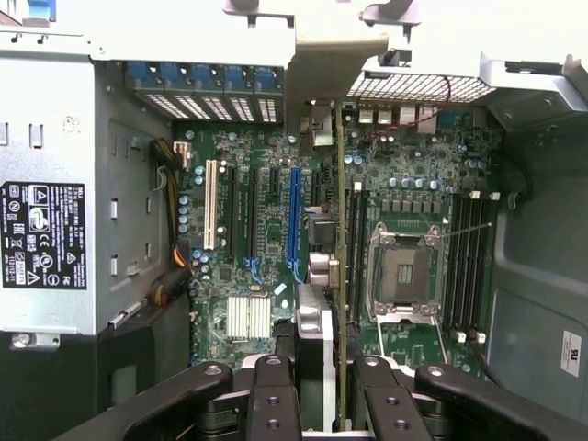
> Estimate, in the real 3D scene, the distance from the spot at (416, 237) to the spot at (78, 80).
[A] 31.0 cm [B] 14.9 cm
A
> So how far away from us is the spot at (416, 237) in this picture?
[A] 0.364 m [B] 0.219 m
A
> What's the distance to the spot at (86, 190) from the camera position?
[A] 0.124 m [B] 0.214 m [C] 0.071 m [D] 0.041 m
B
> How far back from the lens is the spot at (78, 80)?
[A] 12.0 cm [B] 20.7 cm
B
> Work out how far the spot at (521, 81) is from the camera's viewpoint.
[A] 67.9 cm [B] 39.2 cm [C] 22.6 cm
C
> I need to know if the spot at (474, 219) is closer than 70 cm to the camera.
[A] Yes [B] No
A
